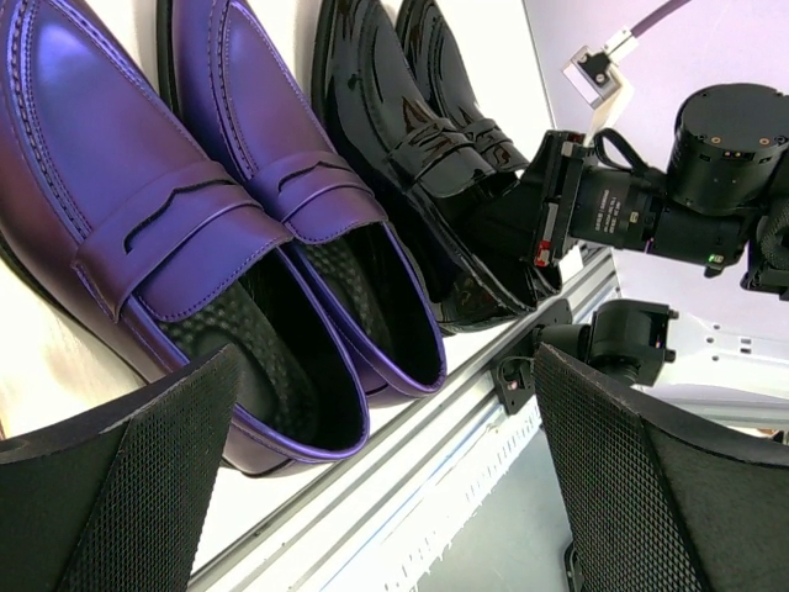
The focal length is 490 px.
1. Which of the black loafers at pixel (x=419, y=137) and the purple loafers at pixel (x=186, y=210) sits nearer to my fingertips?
The purple loafers.
